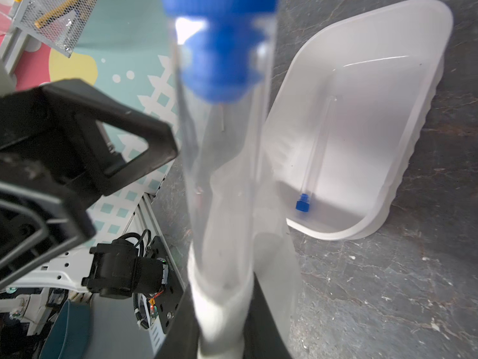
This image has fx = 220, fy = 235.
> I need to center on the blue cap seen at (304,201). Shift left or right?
Hmm, right.
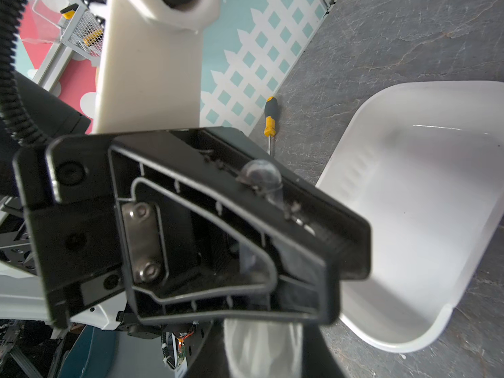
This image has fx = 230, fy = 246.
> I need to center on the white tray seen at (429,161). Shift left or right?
Hmm, right.
